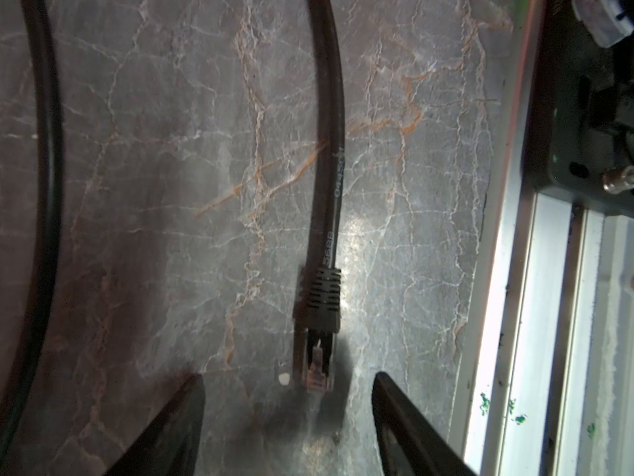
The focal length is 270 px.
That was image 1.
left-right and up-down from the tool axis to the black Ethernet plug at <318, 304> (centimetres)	right: 1 / up: 2
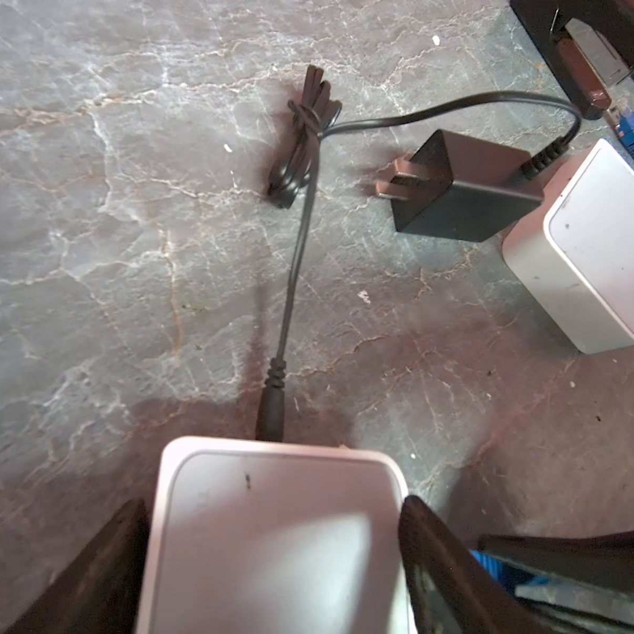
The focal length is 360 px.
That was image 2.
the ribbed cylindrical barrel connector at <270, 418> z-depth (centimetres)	12
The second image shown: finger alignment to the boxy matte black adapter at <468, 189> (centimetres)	right: 8 / up: 7
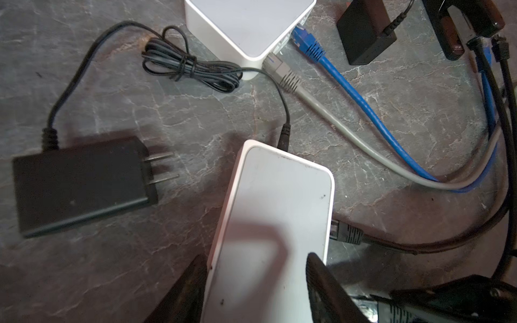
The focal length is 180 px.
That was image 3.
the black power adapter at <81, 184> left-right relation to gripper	left
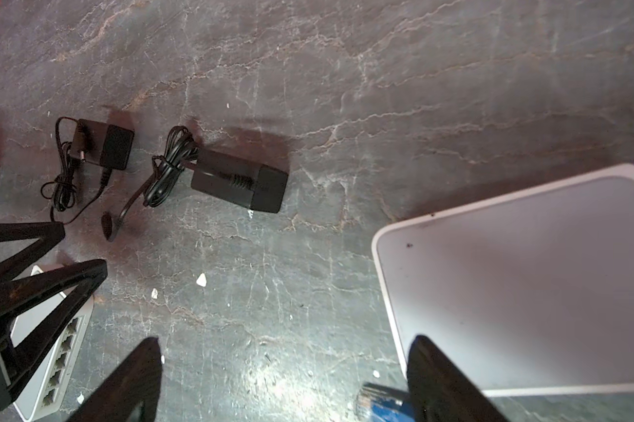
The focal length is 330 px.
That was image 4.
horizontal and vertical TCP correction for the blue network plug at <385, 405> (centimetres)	right: 5 / down: 8
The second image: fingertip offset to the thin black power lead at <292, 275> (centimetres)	right: 1 / up: 4 / forward: 7
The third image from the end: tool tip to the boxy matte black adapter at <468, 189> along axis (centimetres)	8
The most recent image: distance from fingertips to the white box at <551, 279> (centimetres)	11
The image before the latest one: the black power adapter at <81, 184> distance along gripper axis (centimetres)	1
